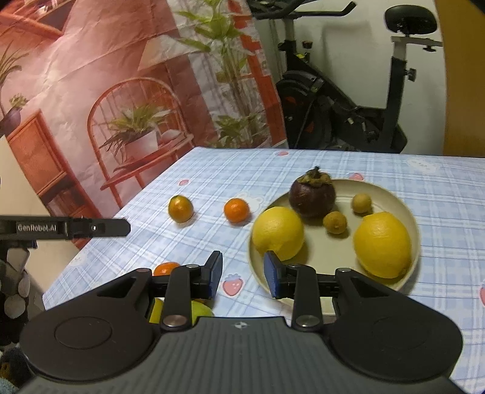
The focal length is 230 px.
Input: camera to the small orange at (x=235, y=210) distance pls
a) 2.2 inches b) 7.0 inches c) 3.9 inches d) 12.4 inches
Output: d
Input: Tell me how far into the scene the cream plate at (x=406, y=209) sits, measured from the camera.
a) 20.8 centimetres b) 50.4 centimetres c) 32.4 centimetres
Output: a
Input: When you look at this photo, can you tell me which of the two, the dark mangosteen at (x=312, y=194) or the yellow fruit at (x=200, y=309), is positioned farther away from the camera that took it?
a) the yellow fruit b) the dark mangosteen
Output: b
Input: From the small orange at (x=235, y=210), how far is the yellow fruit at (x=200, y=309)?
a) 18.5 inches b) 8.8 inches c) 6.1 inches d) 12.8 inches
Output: c
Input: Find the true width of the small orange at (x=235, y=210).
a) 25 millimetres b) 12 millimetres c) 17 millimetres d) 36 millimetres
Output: d
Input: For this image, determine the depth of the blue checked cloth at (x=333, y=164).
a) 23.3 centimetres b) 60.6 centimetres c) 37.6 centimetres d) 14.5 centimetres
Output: c
